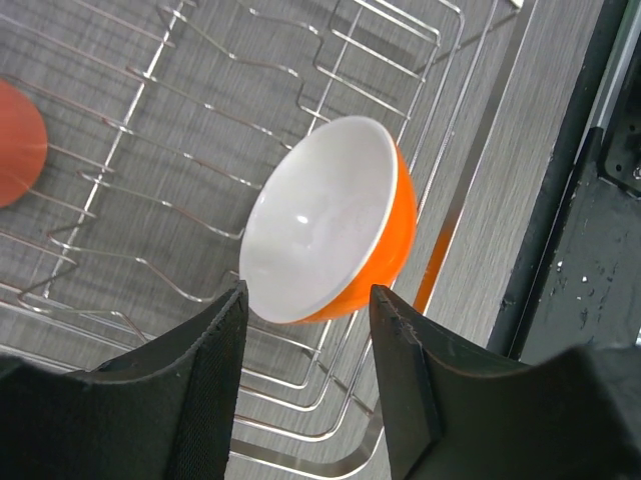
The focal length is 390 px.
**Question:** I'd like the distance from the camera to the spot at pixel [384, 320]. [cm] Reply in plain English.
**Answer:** The range from the camera to the spot at pixel [384, 320] is 11.7cm.

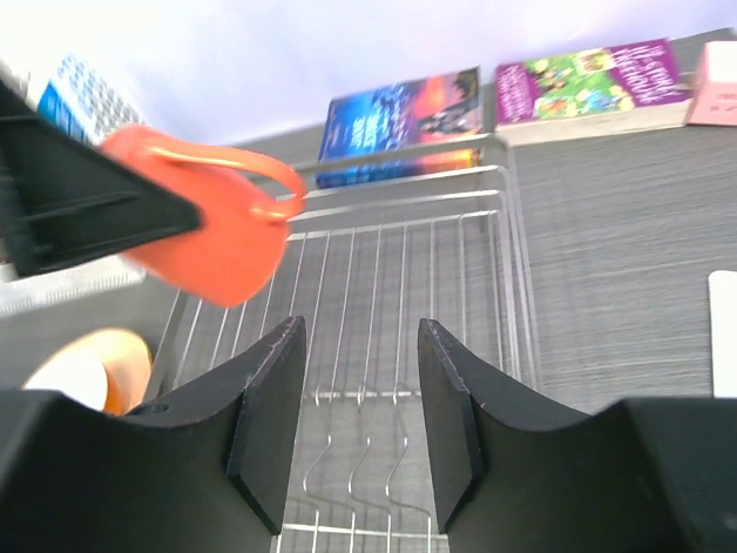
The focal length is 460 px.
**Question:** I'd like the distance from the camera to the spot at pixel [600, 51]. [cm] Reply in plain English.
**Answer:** The range from the camera to the spot at pixel [600, 51] is 56.0cm.

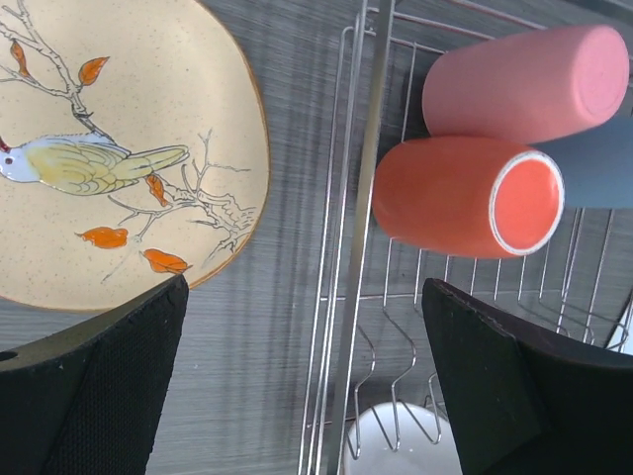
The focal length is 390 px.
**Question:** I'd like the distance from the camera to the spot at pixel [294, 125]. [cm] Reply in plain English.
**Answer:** The range from the camera to the spot at pixel [294, 125] is 28.6cm.

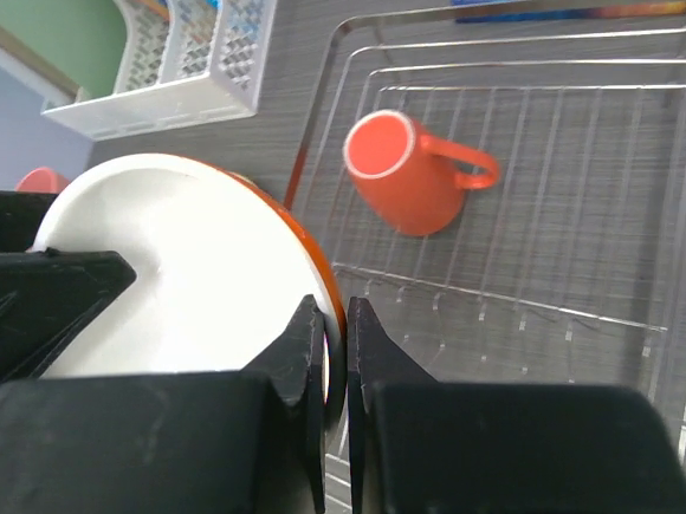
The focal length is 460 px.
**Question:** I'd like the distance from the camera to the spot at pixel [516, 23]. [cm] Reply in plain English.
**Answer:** The range from the camera to the spot at pixel [516, 23] is 45.4cm.

